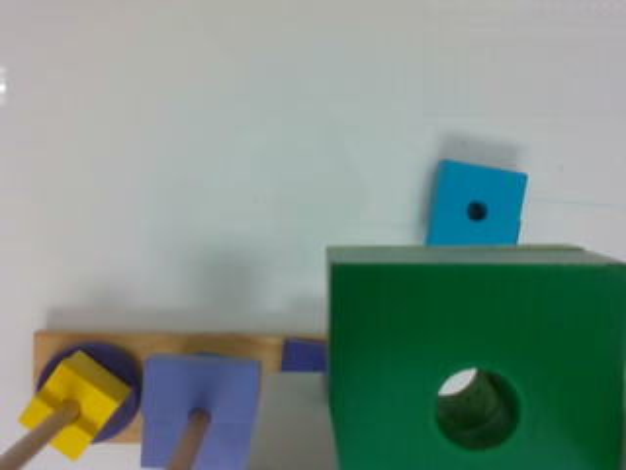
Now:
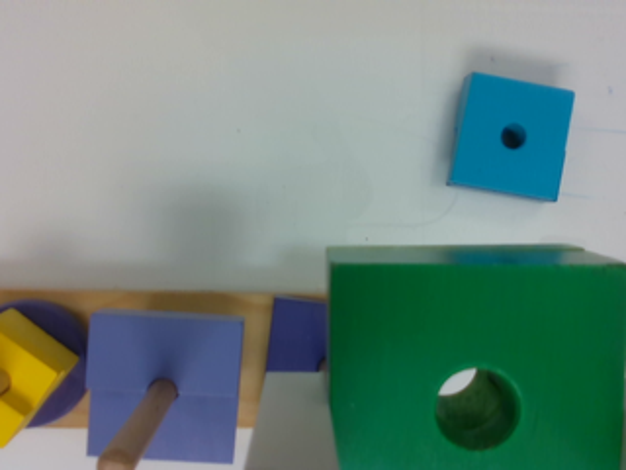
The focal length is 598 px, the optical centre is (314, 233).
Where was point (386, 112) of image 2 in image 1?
[375, 187]
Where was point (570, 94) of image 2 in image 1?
[523, 176]
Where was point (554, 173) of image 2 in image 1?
[511, 240]
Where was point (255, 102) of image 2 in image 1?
[269, 180]
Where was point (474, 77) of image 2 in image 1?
[445, 163]
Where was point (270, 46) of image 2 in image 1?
[282, 135]
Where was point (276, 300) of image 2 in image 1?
[286, 343]
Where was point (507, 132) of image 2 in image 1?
[472, 207]
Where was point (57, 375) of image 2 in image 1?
[117, 404]
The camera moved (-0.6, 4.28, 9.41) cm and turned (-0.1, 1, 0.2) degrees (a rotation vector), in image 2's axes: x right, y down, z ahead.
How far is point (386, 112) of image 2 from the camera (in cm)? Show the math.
Match in image 1: (375, 187)
Lens distortion: small
With the camera's turn undone = (375, 187) rotated by (0.1, -1, -0.2) degrees = (364, 186)
Shift in y = 186 − 112 = 74 px
Pixels from centre = 186 − 233 = -47 px
Depth = (focal length × move down − pixels from centre × move ahead) / shift = (598 × 4.28 − (-47) × 9.41) / 74 = (2559.44 − (-442.27)) / 74 = 3001.71 / 74 = 40.6 cm
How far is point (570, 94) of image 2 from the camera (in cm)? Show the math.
Match in image 1: (523, 176)
Lens distortion: small
With the camera's turn undone = (523, 176) rotated by (0.1, -1, -0.2) degrees = (511, 175)
Shift in y = 175 − 94 = 81 px
Pixels from centre = 175 − 233 = -58 px
Depth = (focal length × move down − pixels from centre × move ahead) / shift = (598 × 4.28 − (-58) × 9.41) / 81 = (2559.44 − (-545.78)) / 81 = 3105.22 / 81 = 38.3 cm
